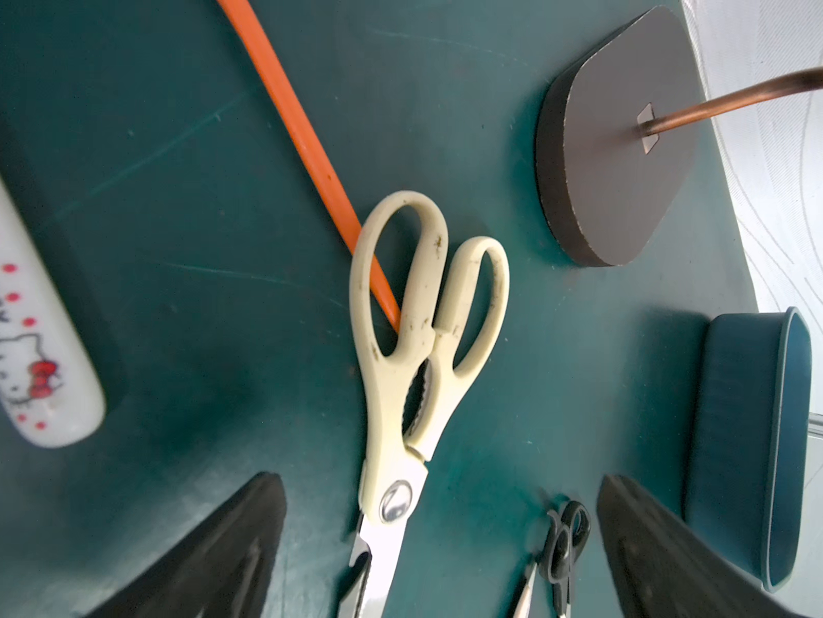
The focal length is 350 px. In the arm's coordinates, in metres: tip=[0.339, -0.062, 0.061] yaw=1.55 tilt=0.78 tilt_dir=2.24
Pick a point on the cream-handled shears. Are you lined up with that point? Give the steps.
Cream-handled shears: pixel (382, 396)
Where the gripper would land, going straight down: (377, 447)
Error right in the image ~ 0.001 m
Error up in the image ~ 0.018 m
Image right, in the arm's axes = (cos(yaw), sin(yaw)) = (cos(1.55), sin(1.55)) = (0.021, 1.000)
Image up, in the arm's axes = (-sin(yaw), cos(yaw)) = (-1.000, 0.021)
Move = error right * image right + error up * image up = 0.001 * (0.021, 1.000) + 0.018 * (-1.000, 0.021) = (-0.018, 0.001) m
Target = tip + move = (0.339, -0.062) + (-0.018, 0.001) = (0.321, -0.061) m
Length of the move = sqrt((-0.018)**2 + 0.001**2) = 0.018 m
Lined up (within 0.02 m)? 0.018 < 0.02, so yes
